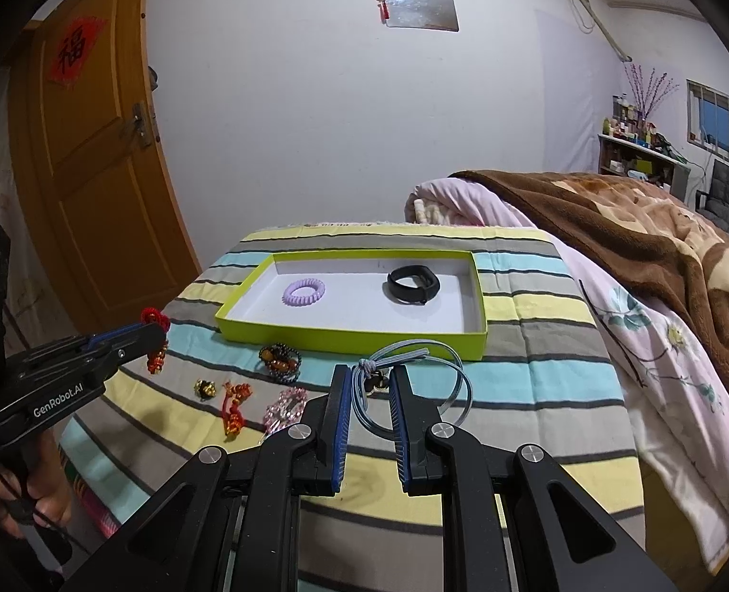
camera depth of the point at (295, 229): 56.3 cm
nearest to cam (the point at (613, 352)|the point at (361, 518)): the point at (361, 518)
nearer of the point at (539, 306) and the point at (257, 96): the point at (539, 306)
the point at (361, 518)–the point at (613, 352) distance: 40.6 cm
farther-by the point at (466, 236) vs the point at (410, 328): 15.6 cm
dist the point at (257, 96) to the point at (539, 306): 134.6 cm
